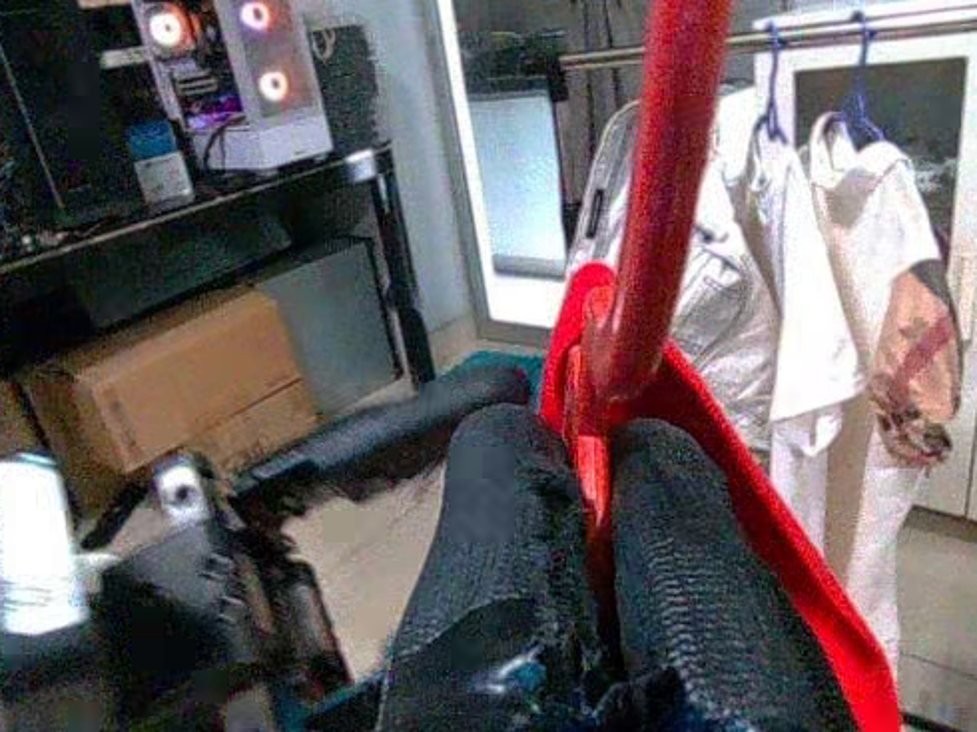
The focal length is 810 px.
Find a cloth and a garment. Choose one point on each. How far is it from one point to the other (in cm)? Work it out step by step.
Cloth: pixel (676, 397), depth ≈ 11.6 cm
Garment: pixel (818, 362), depth ≈ 69.5 cm
Difference across the image ≈ 24.8 cm
Depth difference = 69.5 − 11.6 = 57.9 cm
Straight-line distance = √(difference across the image² + depth difference²) = √(24.8² + 57.9²) = 63.0 cm
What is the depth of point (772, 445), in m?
0.76
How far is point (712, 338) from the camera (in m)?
0.78
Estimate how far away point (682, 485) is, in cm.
7.4
